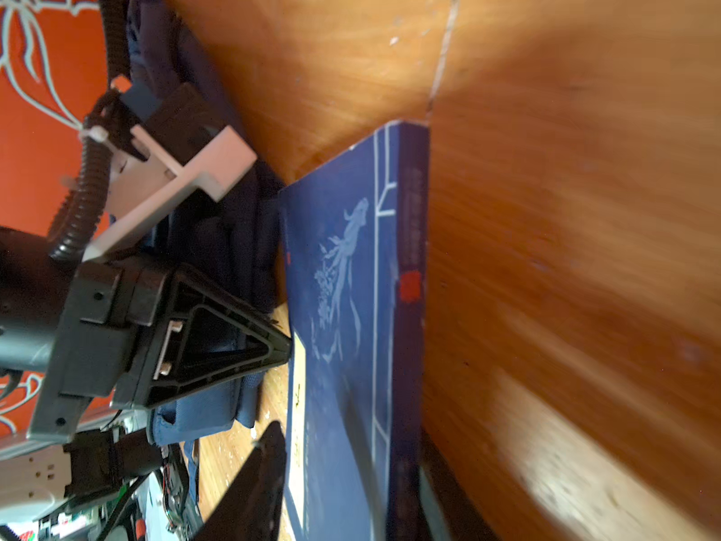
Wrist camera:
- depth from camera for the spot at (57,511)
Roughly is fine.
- Approximately 35 centimetres
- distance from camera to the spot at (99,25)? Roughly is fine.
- Approximately 43 centimetres
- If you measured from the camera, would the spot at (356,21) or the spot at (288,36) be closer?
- The spot at (356,21)
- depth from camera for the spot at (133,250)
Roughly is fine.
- Approximately 14 centimetres
